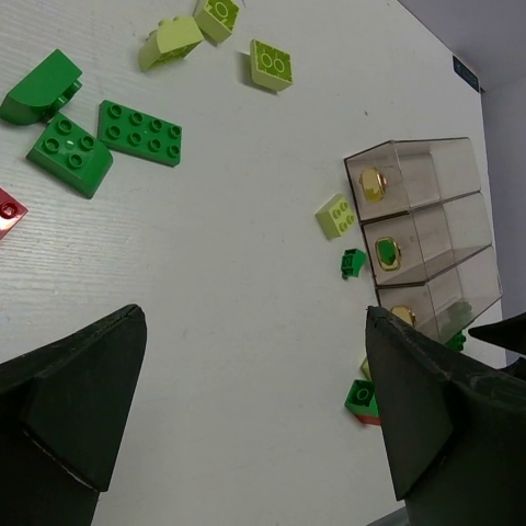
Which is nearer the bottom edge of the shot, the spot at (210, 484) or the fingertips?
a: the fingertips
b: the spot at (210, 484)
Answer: b
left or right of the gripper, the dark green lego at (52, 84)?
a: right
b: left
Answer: b
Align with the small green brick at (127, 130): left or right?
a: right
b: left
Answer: b
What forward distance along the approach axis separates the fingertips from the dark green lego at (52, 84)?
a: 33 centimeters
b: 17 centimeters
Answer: b
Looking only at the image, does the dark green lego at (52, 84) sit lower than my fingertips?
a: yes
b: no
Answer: b
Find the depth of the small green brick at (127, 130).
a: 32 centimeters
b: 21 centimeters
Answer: a
